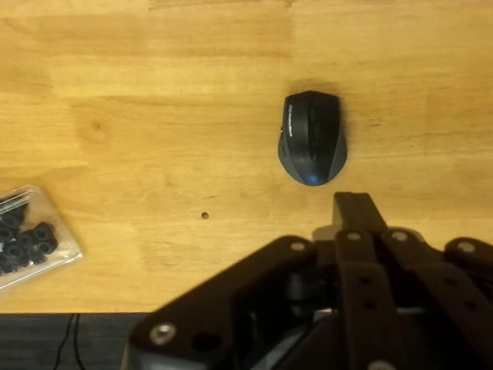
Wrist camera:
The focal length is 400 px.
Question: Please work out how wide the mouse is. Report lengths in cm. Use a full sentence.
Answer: The width across the mouse works out to 6.3 centimeters.

